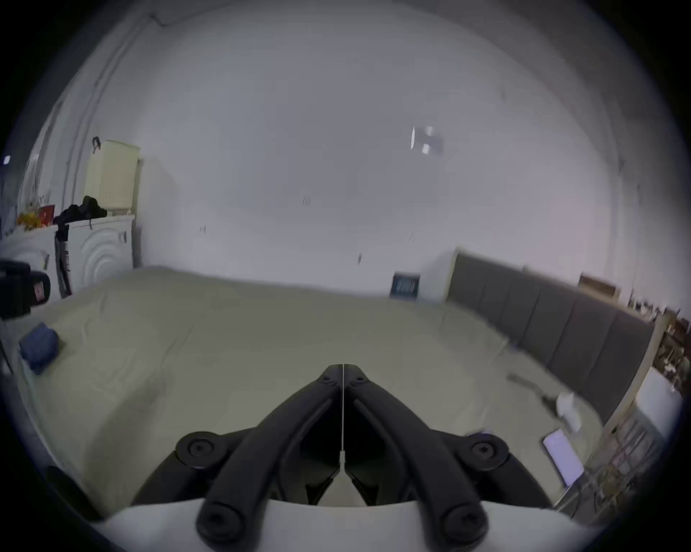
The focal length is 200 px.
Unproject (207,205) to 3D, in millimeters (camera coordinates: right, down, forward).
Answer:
(-835, -429, 1005)

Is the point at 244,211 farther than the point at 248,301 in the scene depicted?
Yes

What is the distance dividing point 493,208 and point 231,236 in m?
1.733

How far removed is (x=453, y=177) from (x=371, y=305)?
0.959m

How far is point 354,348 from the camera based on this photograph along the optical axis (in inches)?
23.00

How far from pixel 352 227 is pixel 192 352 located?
0.954 meters

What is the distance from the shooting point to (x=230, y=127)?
0.896 meters

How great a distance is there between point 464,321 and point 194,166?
68.42 inches

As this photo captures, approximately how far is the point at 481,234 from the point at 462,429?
4.179ft

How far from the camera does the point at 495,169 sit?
1077 millimetres

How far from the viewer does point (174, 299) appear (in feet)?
2.105

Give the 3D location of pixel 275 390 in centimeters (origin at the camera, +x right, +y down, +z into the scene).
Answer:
(-15.0, 24.2, 37.6)

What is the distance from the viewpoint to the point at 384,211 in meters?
1.109

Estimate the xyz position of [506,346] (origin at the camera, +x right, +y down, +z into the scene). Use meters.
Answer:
(0.590, 0.259, 0.571)

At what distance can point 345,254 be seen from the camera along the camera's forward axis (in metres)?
1.145

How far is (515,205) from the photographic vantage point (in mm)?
1151

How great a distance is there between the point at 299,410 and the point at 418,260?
1.225 m

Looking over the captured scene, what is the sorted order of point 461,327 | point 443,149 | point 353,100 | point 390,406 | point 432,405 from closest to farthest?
point 390,406 < point 432,405 < point 461,327 < point 353,100 < point 443,149

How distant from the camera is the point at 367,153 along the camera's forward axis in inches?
40.19

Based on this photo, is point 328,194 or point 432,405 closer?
point 432,405

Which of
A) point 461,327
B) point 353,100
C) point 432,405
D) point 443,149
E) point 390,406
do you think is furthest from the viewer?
point 443,149

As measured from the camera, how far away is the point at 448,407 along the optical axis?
36.4cm

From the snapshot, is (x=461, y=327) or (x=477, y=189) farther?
(x=477, y=189)
